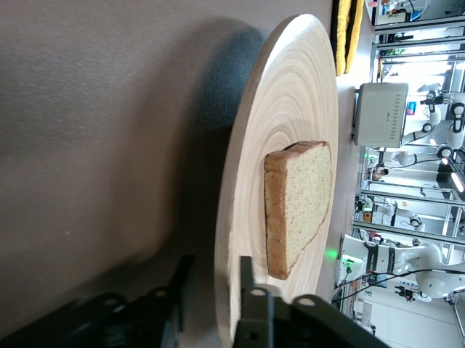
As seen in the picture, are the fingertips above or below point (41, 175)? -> below
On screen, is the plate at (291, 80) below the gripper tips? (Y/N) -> N
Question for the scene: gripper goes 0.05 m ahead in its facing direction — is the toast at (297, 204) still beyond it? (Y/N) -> Y
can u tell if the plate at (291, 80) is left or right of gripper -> right
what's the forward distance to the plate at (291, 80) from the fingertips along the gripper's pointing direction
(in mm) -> 90
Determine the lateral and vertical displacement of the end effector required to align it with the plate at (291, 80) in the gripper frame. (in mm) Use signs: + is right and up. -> 59, 138
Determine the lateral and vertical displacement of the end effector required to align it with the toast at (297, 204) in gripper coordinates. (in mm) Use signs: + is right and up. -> 70, 27
